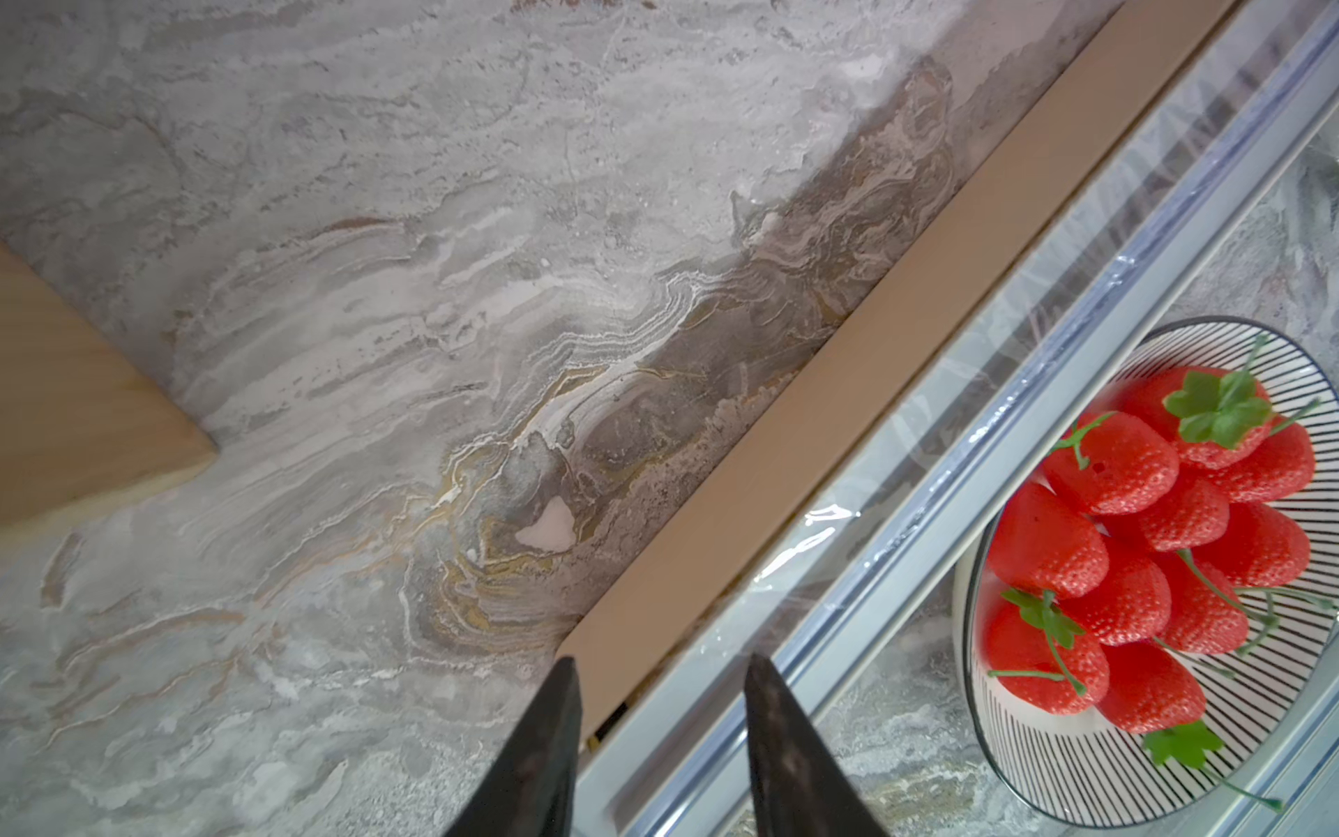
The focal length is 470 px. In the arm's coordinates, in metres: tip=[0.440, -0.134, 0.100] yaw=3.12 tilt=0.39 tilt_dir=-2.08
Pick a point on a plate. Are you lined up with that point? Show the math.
Plate: at (1076, 768)
Spot straight below the gripper: (621, 523)
Gap right in the picture ~ 0.201 m
Gap up in the picture ~ -0.114 m
Picture right, in the arm's axes = (cos(yaw), sin(yaw)) = (cos(3.12), sin(3.12)) = (-1.000, 0.022)
Picture up, in the arm's axes = (-sin(yaw), cos(yaw)) = (-0.022, -1.000)
Move = gap right * picture right + gap up * picture up = 0.201 * (-1.000, 0.022) + (-0.114) * (-0.022, -1.000) = (-0.198, 0.118) m
Goal = tip + move = (0.440, -0.134) + (-0.198, 0.118) = (0.242, -0.016) m
Length of the move = sqrt((-0.198)**2 + 0.118**2) = 0.230 m
Lined up (within 0.02 m)? 0.230 >= 0.02, so no
